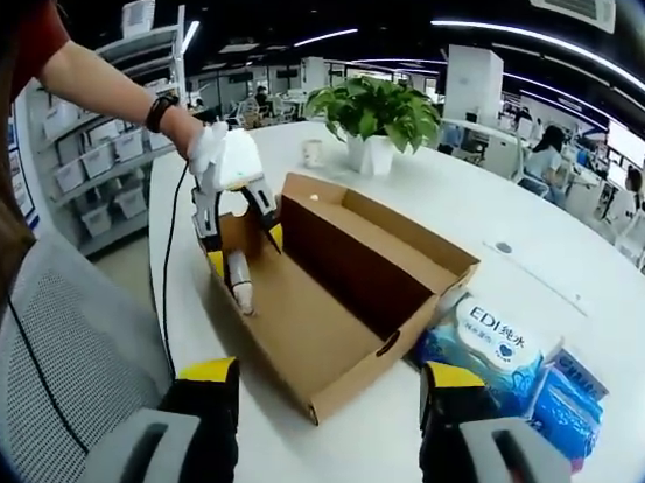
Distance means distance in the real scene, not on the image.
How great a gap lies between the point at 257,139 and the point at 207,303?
113.2 cm

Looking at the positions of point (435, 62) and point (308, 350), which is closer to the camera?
point (308, 350)

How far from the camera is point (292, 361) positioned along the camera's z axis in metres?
0.25

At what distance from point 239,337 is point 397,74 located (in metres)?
6.97

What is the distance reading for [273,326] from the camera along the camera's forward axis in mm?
287

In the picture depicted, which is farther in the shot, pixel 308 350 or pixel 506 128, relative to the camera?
pixel 506 128

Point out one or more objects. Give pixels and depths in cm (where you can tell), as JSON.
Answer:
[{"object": "white tabletop", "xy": [553, 251]}, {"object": "grey mesh chair", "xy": [74, 369]}, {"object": "small white cup", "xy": [312, 152], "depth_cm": 75.5}, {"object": "bottle", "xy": [242, 284], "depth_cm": 31.4}, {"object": "shoe box", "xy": [342, 286], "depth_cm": 33.5}, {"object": "potted plant", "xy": [374, 116], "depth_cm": 57.0}]

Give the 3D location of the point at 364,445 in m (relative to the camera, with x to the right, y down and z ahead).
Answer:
(0.038, 0.191, 0.170)

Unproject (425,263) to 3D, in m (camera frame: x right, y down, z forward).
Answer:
(0.154, 0.032, 0.347)

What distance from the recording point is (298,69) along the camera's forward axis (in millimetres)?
5589

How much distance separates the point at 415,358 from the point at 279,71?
718.6 centimetres

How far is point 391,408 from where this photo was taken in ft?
0.66

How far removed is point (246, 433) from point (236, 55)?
7.06m

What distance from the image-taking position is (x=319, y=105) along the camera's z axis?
62.4 centimetres

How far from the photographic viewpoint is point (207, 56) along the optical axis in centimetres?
428.6

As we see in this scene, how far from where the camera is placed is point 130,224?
5.725ft

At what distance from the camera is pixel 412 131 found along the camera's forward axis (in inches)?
24.10

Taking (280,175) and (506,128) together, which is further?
(506,128)
